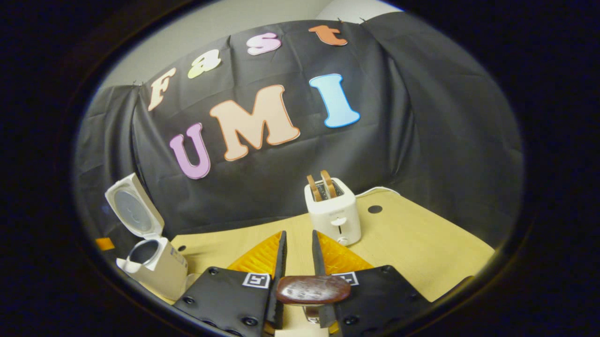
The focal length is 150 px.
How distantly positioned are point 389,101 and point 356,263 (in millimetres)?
850

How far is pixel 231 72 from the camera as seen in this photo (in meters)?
0.555

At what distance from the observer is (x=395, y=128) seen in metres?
0.626

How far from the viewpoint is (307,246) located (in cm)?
43.2

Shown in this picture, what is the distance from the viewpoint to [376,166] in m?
0.666

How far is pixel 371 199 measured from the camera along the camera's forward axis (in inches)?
24.37

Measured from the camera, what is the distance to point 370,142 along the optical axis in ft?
2.093

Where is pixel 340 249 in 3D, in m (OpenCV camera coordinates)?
(0.031, 0.064, 0.095)

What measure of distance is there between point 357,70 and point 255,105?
0.581 meters

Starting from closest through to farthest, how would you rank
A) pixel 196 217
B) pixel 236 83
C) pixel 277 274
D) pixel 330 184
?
pixel 277 274 → pixel 330 184 → pixel 236 83 → pixel 196 217

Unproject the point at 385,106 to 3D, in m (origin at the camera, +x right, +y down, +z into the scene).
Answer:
(0.445, -0.392, 0.604)

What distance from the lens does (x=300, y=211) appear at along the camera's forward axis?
71.0cm

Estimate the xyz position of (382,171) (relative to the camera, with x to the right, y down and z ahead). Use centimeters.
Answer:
(42.0, -1.0, 67.3)

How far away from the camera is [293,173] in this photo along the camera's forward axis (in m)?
0.673

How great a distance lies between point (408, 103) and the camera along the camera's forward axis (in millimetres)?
592

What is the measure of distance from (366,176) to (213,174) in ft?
2.396

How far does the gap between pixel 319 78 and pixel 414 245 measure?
2.767 ft

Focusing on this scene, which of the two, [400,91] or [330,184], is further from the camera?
[400,91]

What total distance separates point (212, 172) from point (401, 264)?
2.645 feet

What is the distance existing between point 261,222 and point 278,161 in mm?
358

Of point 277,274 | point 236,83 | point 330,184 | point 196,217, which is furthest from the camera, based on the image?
point 196,217

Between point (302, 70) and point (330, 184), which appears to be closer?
point (330, 184)

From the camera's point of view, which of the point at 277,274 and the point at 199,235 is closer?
the point at 277,274
